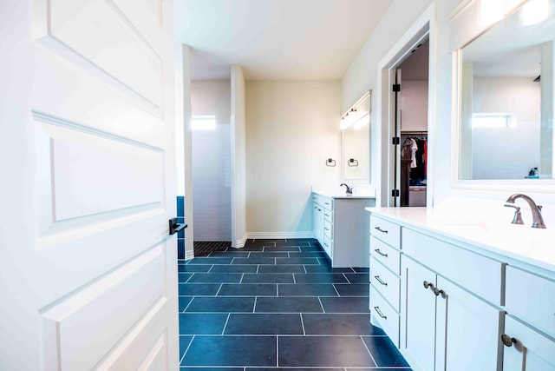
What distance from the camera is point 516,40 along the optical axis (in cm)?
115

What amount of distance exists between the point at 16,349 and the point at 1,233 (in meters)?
0.19

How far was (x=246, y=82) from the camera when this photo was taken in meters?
4.30

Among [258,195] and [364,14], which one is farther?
[258,195]

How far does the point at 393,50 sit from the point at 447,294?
2.13 m

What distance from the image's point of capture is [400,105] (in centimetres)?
249

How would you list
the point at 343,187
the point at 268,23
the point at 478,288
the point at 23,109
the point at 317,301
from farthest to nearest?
the point at 343,187 > the point at 268,23 > the point at 317,301 > the point at 478,288 > the point at 23,109

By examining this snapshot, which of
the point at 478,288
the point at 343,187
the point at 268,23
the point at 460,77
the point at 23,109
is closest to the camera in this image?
the point at 23,109

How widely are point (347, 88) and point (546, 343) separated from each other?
12.6 ft

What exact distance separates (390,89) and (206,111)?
2961 mm

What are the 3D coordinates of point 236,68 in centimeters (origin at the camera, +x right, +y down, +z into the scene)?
(-62, -177, 369)

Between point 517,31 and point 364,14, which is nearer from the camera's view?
point 517,31

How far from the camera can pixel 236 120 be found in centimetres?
372

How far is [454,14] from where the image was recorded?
1470mm

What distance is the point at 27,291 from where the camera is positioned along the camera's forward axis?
40 cm

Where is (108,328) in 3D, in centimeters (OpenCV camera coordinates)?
(-42, 36, 61)

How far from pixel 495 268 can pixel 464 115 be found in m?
1.02

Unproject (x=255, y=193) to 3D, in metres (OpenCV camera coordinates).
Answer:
(-0.39, 0.14, 4.35)

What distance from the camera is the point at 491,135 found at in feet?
4.33

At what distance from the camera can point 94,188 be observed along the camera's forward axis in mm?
570

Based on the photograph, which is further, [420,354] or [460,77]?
[460,77]

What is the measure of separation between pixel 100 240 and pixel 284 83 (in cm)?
421

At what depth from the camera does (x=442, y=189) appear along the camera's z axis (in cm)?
160
